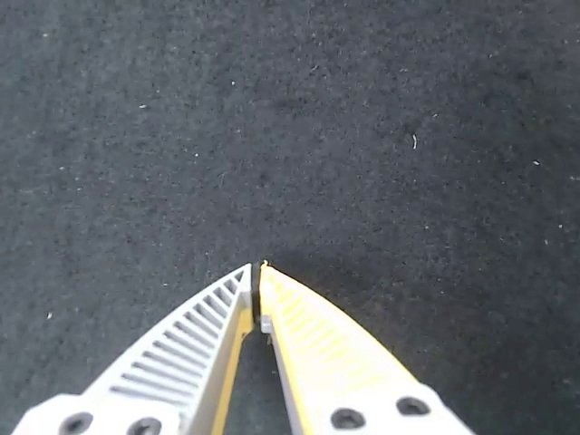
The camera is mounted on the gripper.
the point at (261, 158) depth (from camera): 139 millimetres.
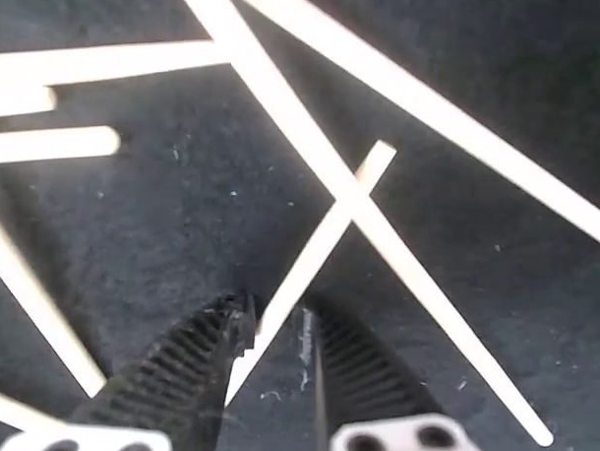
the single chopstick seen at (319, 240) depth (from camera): 106 millimetres.
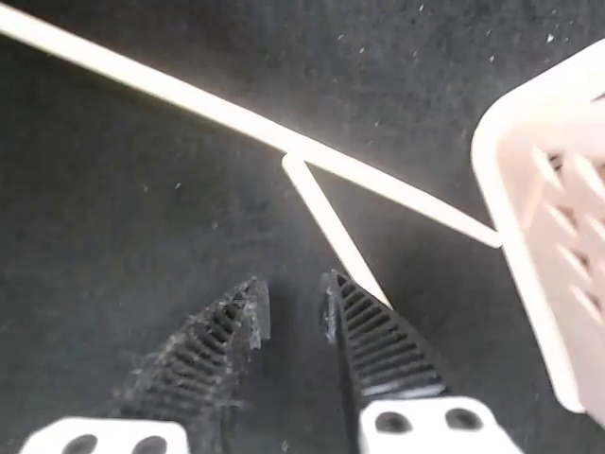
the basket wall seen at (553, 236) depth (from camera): 135 millimetres.
